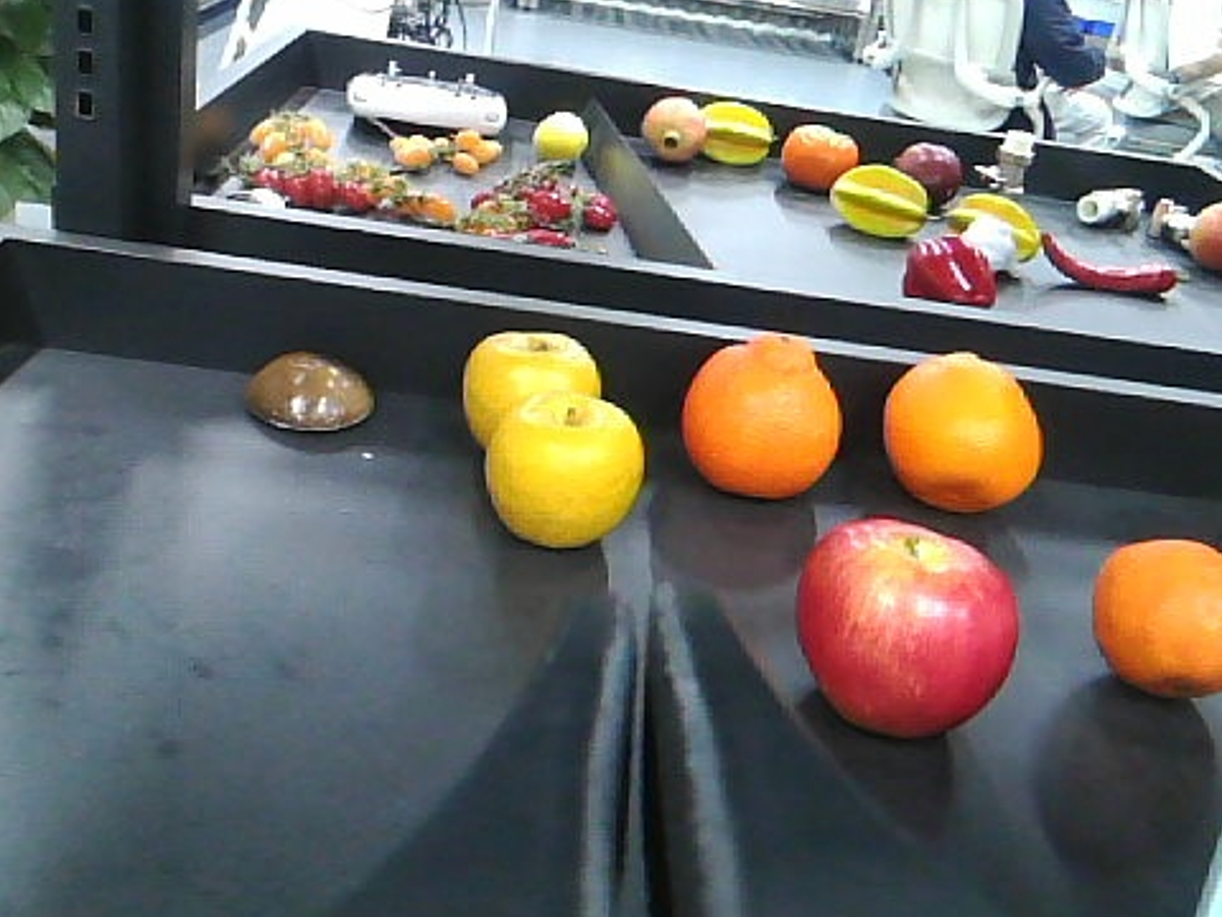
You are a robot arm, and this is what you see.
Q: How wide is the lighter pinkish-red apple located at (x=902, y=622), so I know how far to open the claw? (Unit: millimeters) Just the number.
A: 97
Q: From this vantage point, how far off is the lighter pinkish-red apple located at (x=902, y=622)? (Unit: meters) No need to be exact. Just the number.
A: 0.54
